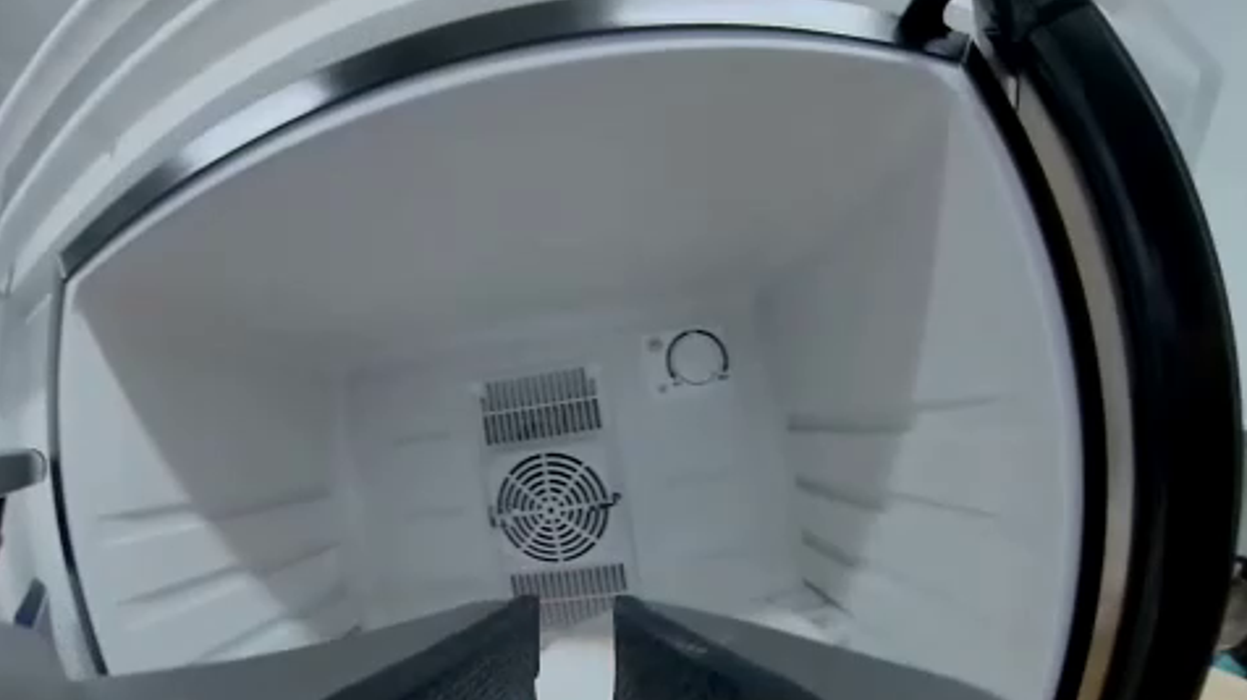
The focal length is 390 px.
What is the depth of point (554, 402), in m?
0.288
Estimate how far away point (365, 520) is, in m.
0.293
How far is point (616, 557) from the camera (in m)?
0.280
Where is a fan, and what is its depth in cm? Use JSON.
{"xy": [556, 504], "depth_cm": 28.1}
